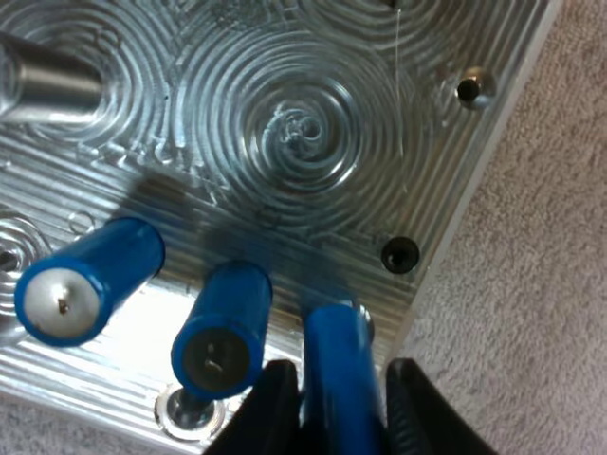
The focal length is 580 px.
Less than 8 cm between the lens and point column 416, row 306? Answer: no
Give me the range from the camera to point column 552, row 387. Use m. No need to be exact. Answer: about 0.23 m
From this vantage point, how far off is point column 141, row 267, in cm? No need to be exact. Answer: about 13 cm
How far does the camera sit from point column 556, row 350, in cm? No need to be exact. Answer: about 23 cm
